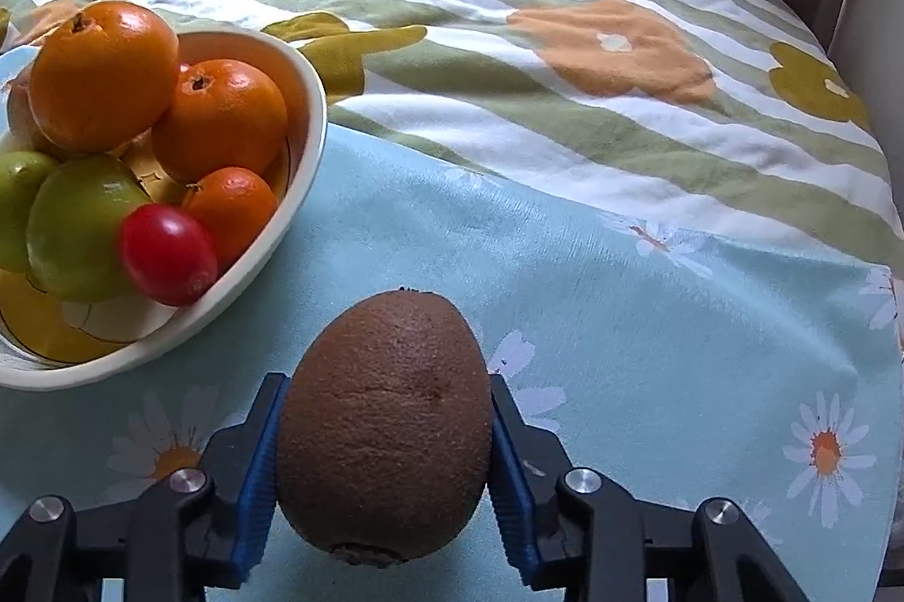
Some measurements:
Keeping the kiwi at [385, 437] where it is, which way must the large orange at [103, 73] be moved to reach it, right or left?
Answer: right
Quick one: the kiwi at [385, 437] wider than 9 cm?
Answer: Nope.
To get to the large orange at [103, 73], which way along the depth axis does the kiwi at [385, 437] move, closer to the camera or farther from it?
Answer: farther
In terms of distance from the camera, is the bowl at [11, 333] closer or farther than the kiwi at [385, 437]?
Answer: farther
